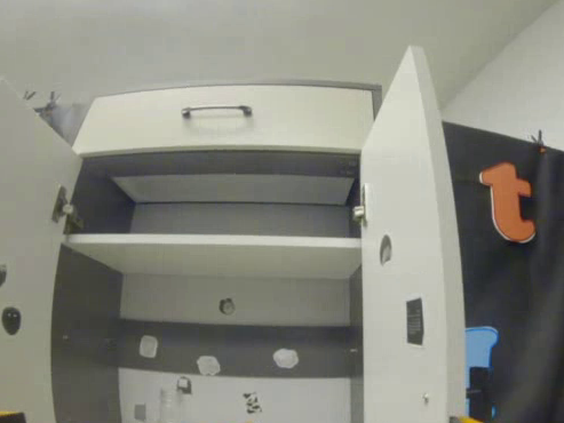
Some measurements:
Operator: Camera distance of the point at x=397, y=345?
Robot: 294 mm.
Operator: Camera distance of the point at x=485, y=101?
Robot: 1883 mm.
Operator: Camera distance of the point at x=525, y=202?
Robot: 937 mm.
Operator: Camera distance of the point at x=109, y=137?
Robot: 558 mm.
